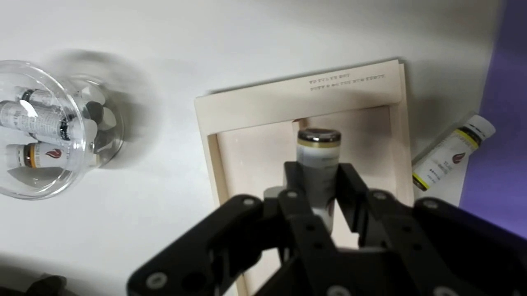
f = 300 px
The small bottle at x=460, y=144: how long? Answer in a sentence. Physically, the small bottle at x=460, y=144 is about 7.9 centimeters in length.
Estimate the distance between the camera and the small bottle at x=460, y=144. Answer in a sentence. The depth at the small bottle at x=460, y=144 is 26.1 centimeters.
